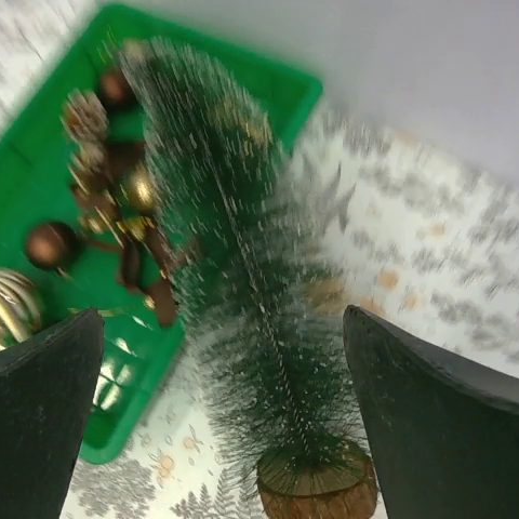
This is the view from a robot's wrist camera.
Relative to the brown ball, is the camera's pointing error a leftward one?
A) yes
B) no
B) no
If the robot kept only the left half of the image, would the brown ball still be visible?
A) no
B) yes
B) yes
